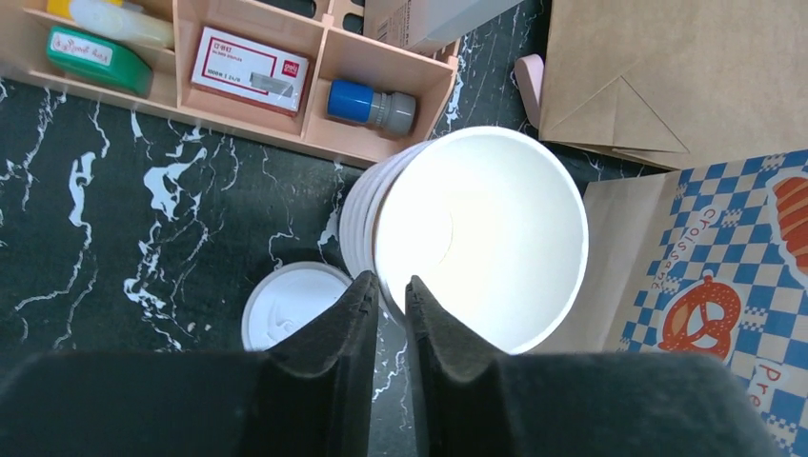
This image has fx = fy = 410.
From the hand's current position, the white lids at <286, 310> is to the left.
